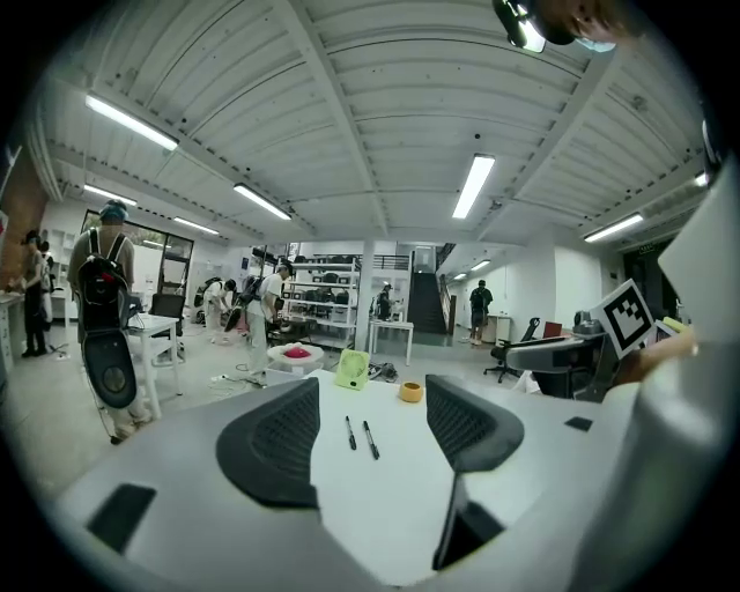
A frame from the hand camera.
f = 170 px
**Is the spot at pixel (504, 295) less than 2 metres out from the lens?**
no

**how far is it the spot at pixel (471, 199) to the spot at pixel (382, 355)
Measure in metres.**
3.12

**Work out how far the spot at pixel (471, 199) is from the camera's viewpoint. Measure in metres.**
1.76

